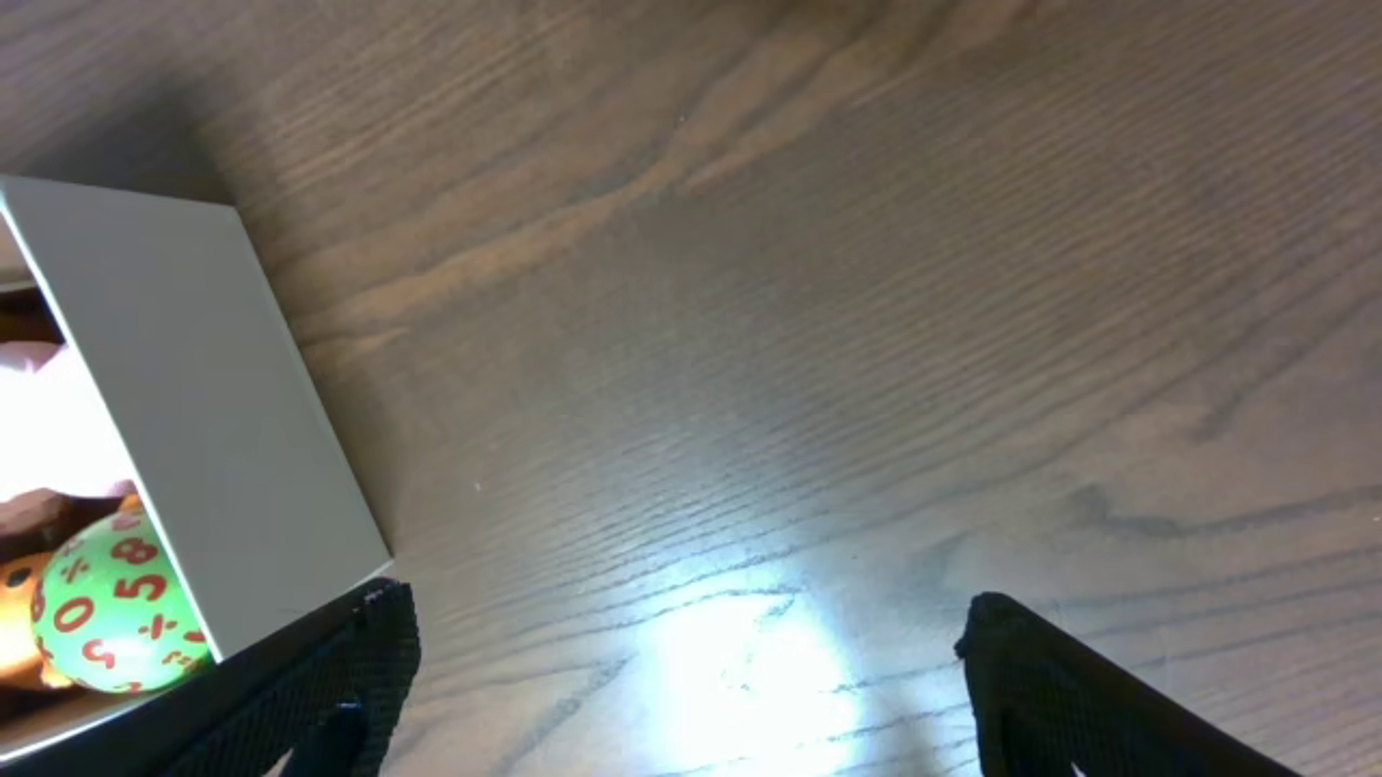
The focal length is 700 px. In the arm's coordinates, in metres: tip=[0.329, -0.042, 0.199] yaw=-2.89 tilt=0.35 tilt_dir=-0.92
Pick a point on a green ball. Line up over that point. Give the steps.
Green ball: at (117, 629)
Where the gripper would land: (755, 415)
Error right in the picture ≈ -0.217 m
Error up in the picture ≈ -0.068 m
Picture right, in the arm's axes = (cos(yaw), sin(yaw)) = (cos(-2.89), sin(-2.89)) = (-0.969, -0.249)
Picture up, in the arm's axes = (-sin(yaw), cos(yaw)) = (0.249, -0.969)
Move = error right × picture right + error up × picture up = -0.217 × (-0.969, -0.249) + (-0.068) × (0.249, -0.969) = (0.193, 0.120) m
Target = tip + move = (0.329, -0.042) + (0.193, 0.120) = (0.522, 0.078) m
Distance to move = √(0.193² + 0.120²) = 0.227 m
Lined up already (within 0.02 m)? 0.227 ≥ 0.02, so no
